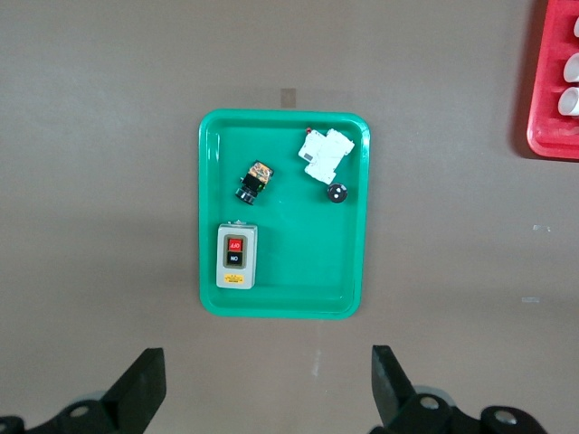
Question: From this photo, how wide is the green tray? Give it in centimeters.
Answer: Approx. 26.0 cm.

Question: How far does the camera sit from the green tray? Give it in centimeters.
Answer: Approx. 58.7 cm.

